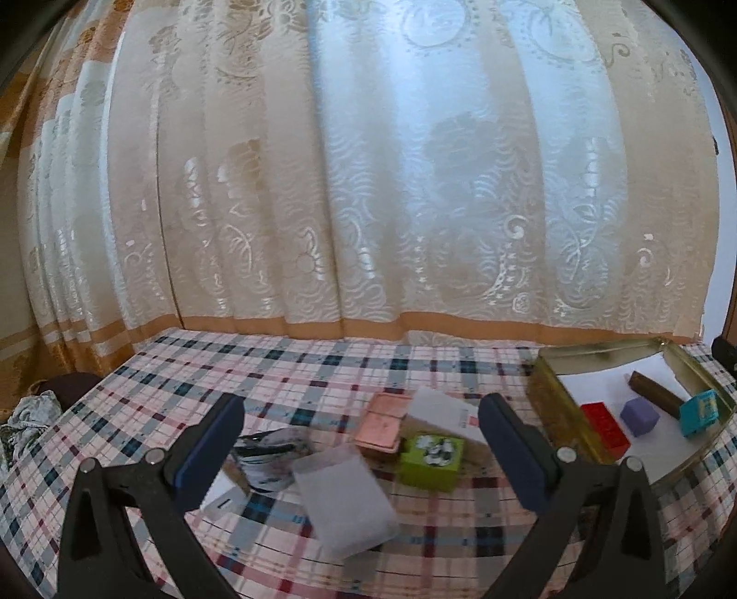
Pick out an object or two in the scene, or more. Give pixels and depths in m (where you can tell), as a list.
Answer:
- pink case (382, 425): 0.226 m
- crumpled wrapper (272, 460): 0.178 m
- gold tin (547, 396): 0.219 m
- purple cube (639, 417)
- teal box (700, 411)
- frosted plastic pouch (346, 499): 0.154 m

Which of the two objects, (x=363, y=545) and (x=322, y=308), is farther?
(x=322, y=308)

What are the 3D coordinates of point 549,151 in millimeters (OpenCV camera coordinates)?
(231, -201, 244)

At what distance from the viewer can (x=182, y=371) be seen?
33.0 centimetres

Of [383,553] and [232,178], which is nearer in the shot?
[383,553]

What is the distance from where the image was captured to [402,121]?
291 millimetres

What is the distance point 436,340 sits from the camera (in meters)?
0.390

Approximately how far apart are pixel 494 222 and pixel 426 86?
19.6 centimetres

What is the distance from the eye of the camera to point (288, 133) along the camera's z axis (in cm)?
28.2

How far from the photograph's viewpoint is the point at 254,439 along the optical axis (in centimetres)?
19.4

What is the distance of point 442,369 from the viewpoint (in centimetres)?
32.3

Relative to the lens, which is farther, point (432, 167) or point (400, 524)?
point (432, 167)

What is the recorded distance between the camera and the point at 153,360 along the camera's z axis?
1.176ft

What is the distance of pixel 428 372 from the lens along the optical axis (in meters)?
0.318

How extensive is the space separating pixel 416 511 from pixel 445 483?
0.029m

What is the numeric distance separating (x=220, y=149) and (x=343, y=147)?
185 mm

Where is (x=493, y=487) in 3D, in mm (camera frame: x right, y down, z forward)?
(103, 133, 170)

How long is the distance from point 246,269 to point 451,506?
38.1 centimetres
